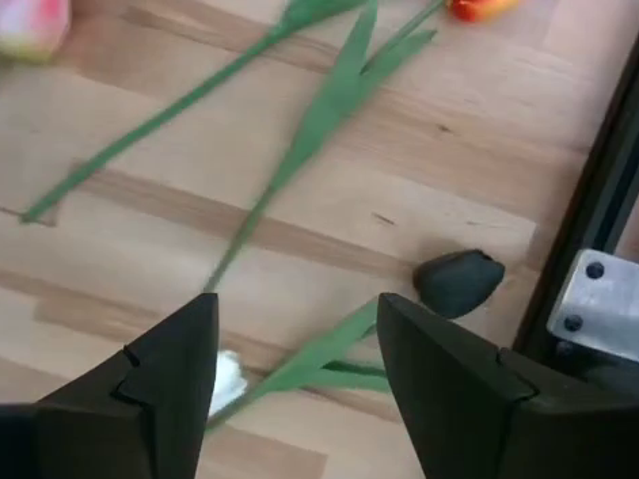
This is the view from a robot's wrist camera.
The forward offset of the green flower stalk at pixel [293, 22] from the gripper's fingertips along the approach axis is 173 millimetres.
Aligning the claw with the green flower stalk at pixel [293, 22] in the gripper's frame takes 4 millimetres right and 83 millimetres up.
